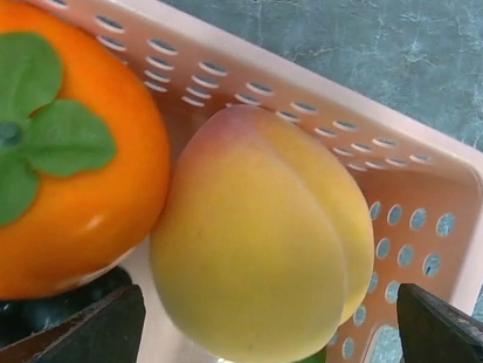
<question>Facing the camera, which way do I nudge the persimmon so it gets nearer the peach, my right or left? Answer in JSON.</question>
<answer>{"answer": "left"}</answer>
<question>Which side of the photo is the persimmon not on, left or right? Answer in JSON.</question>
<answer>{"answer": "right"}</answer>
